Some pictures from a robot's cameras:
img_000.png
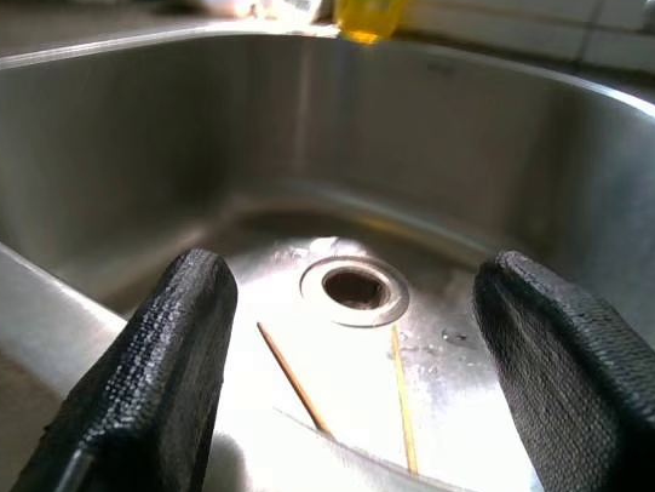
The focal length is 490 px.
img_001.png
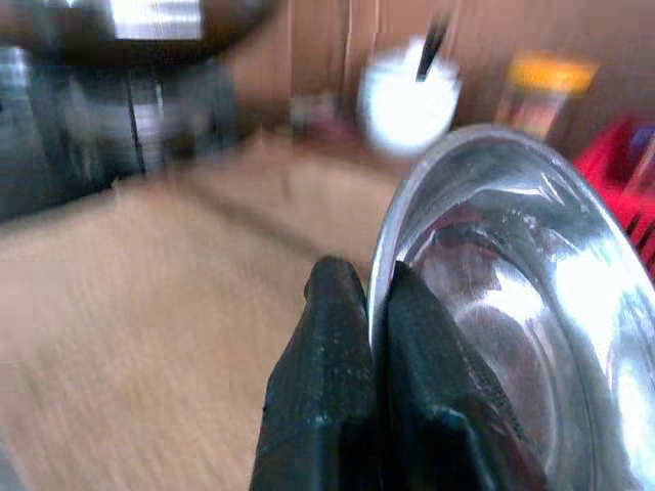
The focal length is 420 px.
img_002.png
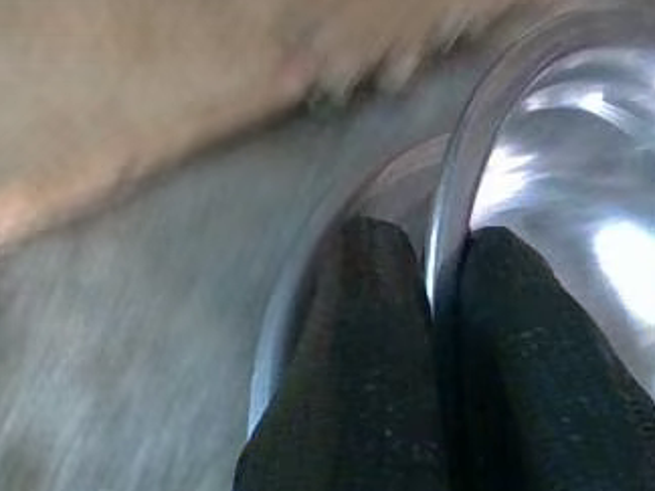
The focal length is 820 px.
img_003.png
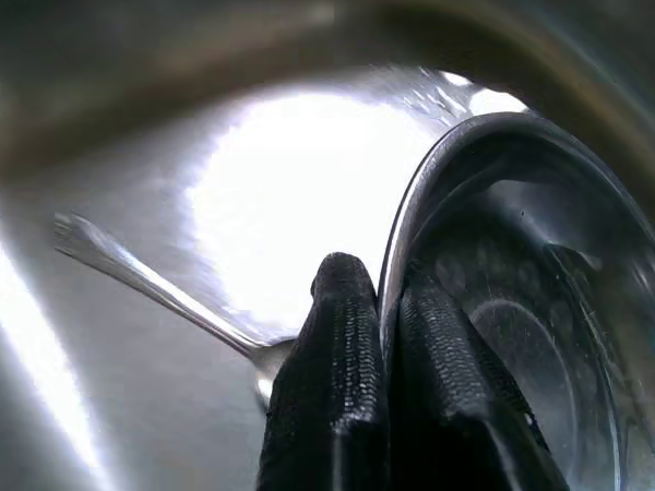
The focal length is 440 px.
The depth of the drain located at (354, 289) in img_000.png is 18.9 inches.
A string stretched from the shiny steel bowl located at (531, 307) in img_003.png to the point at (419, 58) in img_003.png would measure 7.8 inches.
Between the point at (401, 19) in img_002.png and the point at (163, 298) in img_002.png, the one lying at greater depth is the point at (401, 19) in img_002.png.
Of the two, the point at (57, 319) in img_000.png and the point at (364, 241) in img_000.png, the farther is the point at (364, 241) in img_000.png.
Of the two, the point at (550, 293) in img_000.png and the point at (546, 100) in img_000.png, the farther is the point at (546, 100) in img_000.png.
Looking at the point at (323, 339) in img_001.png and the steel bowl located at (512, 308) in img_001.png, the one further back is the steel bowl located at (512, 308) in img_001.png.
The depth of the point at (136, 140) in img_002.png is 6.5 inches.
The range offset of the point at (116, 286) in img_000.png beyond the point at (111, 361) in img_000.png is 14.2 inches.
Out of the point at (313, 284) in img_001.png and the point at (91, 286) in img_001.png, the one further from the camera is the point at (91, 286) in img_001.png.
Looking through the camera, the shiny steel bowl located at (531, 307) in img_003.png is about 6.2 inches away.
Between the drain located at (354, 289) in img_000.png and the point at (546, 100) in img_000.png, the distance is 9.5 inches.
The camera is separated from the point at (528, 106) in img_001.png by 15.1 inches.
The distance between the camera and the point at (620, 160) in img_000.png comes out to 14.8 inches.
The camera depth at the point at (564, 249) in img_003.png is 6.4 inches.
